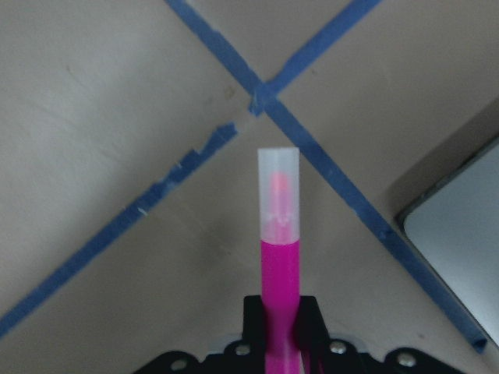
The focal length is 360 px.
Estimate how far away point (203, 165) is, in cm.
19.8
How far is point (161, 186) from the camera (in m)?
0.200
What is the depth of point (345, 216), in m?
0.205
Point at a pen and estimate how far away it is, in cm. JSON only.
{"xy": [277, 163], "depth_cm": 14.3}
